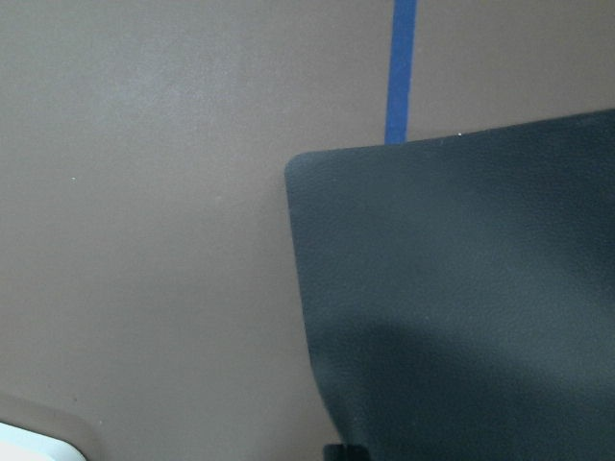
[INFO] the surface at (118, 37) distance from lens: 234 millimeters
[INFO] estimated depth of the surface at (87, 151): 240 millimeters
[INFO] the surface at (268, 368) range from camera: 222 millimeters
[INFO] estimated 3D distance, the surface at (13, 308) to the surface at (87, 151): 102 millimeters
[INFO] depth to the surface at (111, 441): 245 millimeters
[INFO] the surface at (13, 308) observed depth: 254 millimeters
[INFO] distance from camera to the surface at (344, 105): 205 millimeters
